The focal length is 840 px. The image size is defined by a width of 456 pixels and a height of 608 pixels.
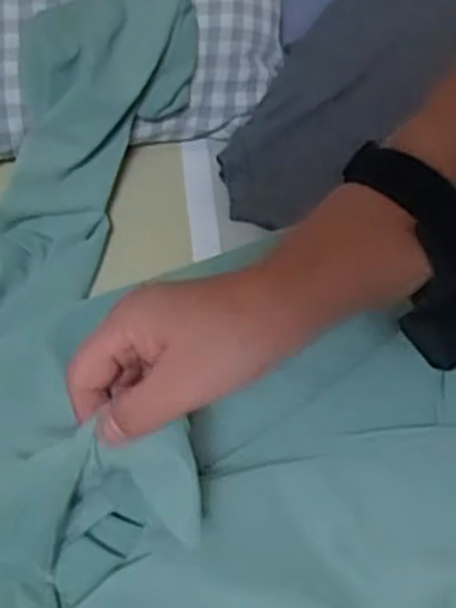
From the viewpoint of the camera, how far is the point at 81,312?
56.6 centimetres

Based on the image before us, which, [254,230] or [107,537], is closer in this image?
[107,537]

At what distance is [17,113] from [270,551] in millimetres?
337

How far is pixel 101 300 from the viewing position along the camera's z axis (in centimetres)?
57.9

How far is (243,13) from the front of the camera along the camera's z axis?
60.8cm

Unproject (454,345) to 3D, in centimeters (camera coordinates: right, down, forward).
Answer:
(10.7, 1.9, 40.5)

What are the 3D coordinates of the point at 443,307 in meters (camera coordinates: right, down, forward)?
(0.101, 0.001, 0.398)

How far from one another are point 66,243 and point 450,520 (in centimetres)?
30.9

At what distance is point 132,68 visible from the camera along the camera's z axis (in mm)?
557

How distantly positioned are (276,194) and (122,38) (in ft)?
0.536

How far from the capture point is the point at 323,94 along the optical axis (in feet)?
2.126

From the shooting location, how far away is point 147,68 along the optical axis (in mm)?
560

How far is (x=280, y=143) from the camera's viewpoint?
0.626 metres

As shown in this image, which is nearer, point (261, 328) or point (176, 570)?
point (261, 328)

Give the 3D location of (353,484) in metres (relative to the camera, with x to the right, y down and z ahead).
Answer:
(0.079, 0.113, 0.549)

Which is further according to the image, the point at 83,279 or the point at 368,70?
the point at 368,70

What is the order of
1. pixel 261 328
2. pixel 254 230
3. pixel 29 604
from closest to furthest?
pixel 261 328, pixel 29 604, pixel 254 230

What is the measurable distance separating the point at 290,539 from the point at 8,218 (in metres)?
0.284

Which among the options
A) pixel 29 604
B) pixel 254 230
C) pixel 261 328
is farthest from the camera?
pixel 254 230

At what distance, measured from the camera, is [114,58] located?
556 millimetres

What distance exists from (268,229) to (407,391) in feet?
0.505

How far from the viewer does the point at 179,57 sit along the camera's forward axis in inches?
22.91
